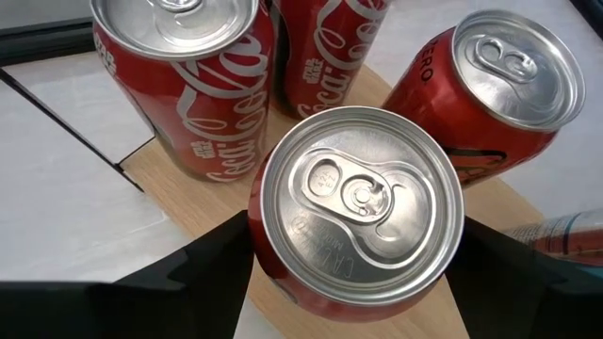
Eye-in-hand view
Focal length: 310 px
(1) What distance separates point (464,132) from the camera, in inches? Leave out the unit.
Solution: 4.6
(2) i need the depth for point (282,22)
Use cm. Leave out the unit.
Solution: 15.1
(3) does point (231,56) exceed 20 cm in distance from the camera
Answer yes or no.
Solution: No.
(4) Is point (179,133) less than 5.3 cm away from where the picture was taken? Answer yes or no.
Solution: No.
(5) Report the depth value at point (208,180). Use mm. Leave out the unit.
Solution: 196
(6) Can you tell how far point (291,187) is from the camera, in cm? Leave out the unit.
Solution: 8.4
